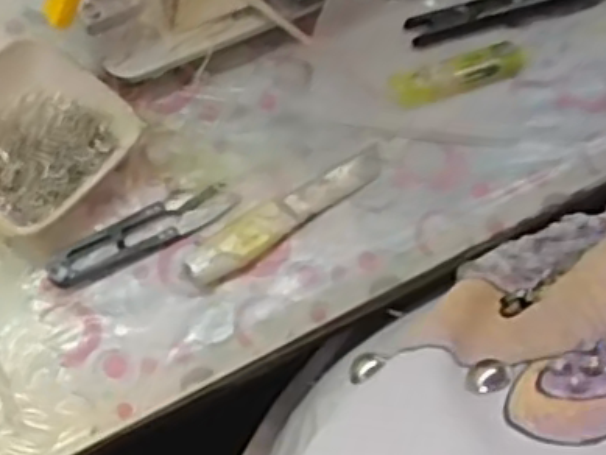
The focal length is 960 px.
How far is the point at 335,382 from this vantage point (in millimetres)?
493

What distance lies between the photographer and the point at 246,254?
1.628 ft

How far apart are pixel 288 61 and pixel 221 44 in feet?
0.13

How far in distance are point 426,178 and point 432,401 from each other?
239 mm

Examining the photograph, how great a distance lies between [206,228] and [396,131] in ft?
0.39

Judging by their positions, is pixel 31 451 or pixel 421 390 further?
pixel 31 451

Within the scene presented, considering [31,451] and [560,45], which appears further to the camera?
[560,45]

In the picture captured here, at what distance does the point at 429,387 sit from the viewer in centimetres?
30.9

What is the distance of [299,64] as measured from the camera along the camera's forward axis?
1.836 ft

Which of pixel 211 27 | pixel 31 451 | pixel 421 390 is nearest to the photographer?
pixel 421 390

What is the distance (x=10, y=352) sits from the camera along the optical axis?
1.521 ft

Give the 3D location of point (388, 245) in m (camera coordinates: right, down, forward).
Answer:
(0.045, 0.009, 0.508)

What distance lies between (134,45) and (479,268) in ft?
0.88

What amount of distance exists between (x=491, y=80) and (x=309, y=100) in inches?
4.14

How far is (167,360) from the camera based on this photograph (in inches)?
18.35

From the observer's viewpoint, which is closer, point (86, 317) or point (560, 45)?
point (86, 317)

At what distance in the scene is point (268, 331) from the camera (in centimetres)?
48.1

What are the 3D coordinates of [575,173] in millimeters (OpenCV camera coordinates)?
(149, -29, 540)

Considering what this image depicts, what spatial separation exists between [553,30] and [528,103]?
59 mm

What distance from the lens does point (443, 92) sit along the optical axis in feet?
1.82

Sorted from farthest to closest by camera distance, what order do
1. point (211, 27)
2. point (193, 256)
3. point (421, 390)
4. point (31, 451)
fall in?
point (211, 27) > point (193, 256) > point (31, 451) > point (421, 390)

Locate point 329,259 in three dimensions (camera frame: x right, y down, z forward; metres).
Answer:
(0.014, 0.017, 0.500)

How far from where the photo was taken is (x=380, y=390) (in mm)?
319
